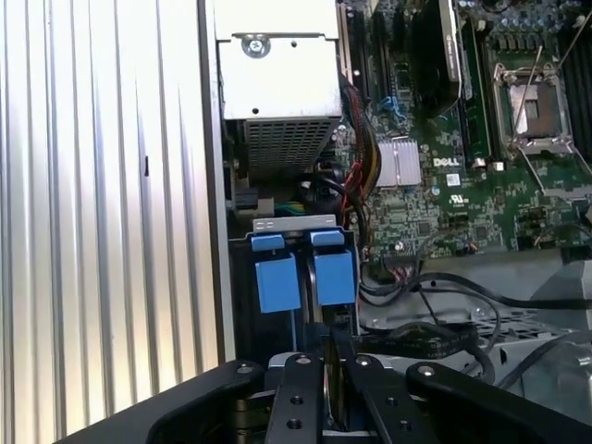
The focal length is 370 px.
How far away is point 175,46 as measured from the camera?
360 mm

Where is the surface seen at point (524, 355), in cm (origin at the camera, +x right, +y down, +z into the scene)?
(16.2, 9.1, 25.5)

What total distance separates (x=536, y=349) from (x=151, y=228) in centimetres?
31.8

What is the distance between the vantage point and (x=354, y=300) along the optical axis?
19.5 centimetres

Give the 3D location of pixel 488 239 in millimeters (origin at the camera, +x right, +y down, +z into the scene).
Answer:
(189, 12, 356)

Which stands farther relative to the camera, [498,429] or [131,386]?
[131,386]

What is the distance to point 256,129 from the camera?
0.199 m

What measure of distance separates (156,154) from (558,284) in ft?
1.200

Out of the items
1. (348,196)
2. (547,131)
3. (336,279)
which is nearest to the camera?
(336,279)

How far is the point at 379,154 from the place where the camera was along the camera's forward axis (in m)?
0.280

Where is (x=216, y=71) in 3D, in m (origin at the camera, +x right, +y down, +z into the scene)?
(-0.040, -0.079, 0.185)

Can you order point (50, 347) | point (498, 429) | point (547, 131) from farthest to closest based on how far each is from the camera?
point (547, 131) > point (50, 347) > point (498, 429)

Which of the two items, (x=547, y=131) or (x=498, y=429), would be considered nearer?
(x=498, y=429)

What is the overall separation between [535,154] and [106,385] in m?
0.462

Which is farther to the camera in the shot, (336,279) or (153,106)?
(153,106)

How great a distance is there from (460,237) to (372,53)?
0.649 feet

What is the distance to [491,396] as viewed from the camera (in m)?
0.083

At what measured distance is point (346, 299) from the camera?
19.1 cm

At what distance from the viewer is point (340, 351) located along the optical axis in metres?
0.111

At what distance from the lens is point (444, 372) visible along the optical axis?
94mm

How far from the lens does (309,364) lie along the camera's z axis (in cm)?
9.9

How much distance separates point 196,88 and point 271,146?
172mm

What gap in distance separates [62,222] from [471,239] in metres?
0.378
